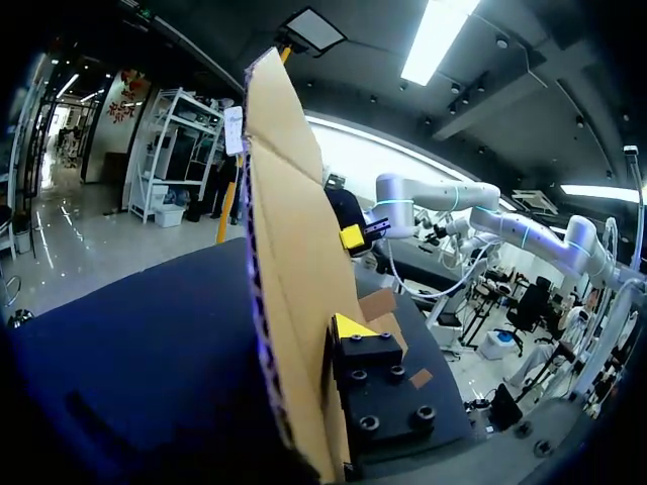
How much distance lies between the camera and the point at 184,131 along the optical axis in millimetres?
2409

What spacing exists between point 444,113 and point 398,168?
1.681 metres

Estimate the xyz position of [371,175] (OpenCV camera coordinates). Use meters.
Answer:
(1.037, -1.380, 4.565)

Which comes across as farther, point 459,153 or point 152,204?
point 459,153

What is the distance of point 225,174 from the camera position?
350.0 cm

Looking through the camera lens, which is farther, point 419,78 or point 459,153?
point 459,153

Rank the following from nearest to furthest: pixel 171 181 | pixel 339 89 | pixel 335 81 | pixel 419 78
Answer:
pixel 419 78
pixel 171 181
pixel 335 81
pixel 339 89

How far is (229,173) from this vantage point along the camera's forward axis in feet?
11.507

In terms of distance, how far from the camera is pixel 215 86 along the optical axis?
3.252 meters

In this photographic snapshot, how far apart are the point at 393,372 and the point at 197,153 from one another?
13.071 feet

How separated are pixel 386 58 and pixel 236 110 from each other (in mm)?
2946

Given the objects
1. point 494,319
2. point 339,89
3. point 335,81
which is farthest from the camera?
point 339,89

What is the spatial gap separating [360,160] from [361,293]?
4.431 m

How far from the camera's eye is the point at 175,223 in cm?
238.5

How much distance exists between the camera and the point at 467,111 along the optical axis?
2274mm

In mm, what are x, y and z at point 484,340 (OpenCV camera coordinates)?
(1837, 1188, 1730)

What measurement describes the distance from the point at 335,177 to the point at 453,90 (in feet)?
9.696

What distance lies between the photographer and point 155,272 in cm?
34.1

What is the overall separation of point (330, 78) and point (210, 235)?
12.439 ft

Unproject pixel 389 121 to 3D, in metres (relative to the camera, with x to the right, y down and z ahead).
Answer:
(1.414, -2.526, 4.044)

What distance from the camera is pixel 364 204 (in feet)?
15.394

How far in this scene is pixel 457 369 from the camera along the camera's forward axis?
1.387 metres

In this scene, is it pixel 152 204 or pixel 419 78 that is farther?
pixel 152 204
